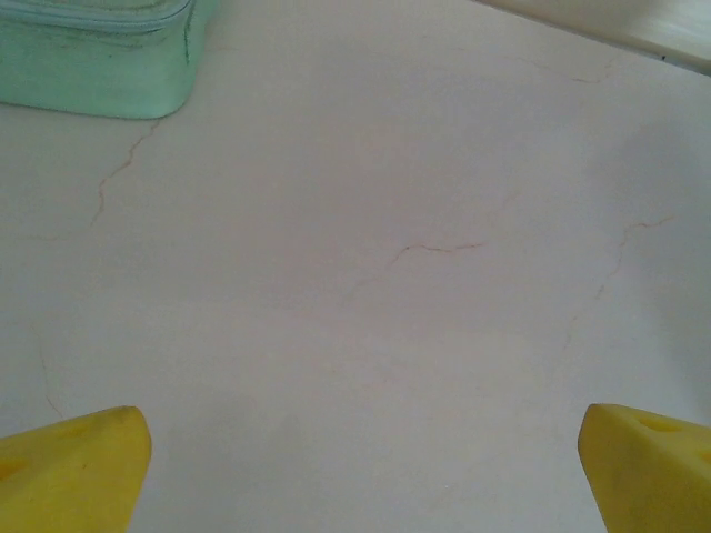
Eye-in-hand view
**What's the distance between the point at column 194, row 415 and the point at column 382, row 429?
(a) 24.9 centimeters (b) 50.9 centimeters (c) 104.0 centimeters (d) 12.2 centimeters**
(d)

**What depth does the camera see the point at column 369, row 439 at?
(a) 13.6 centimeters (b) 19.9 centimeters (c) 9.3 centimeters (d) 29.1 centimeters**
(d)

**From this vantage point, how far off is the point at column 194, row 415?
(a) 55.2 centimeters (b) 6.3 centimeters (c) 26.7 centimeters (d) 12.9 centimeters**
(c)

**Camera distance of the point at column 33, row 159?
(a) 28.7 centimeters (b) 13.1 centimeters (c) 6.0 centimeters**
(a)

